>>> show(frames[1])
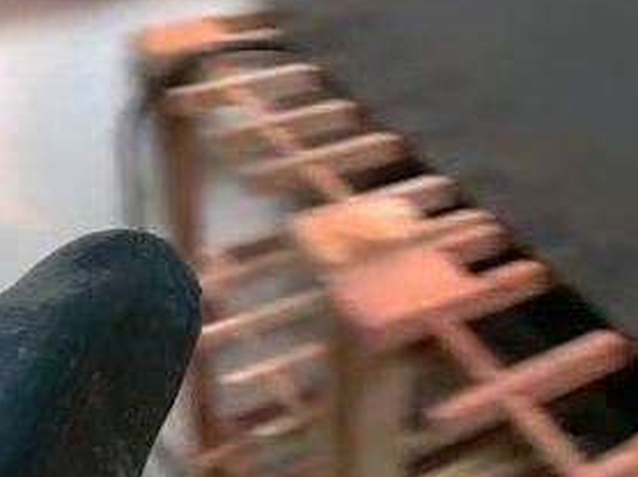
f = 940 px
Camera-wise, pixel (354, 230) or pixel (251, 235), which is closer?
Pixel (354, 230).
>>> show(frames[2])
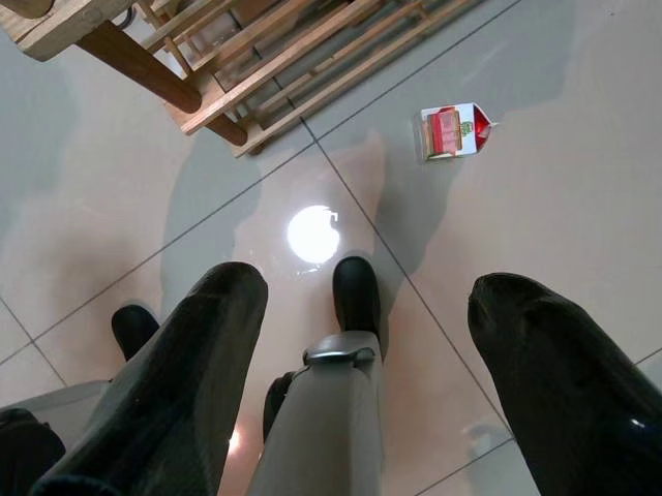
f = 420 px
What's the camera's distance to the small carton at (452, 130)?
56.9 cm.
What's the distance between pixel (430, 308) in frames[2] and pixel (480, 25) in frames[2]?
44.4 cm.
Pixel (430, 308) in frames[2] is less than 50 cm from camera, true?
No.
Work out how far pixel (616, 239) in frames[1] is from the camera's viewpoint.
33.4 cm.
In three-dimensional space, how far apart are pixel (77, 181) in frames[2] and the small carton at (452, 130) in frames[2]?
60.5 cm.
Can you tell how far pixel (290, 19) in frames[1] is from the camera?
54.0 cm.
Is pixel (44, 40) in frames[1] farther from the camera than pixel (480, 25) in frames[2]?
No.
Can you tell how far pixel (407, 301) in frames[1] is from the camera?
37.0 cm.
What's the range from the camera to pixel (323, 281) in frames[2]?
68.8 cm.
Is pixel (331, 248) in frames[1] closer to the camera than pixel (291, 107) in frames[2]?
Yes.
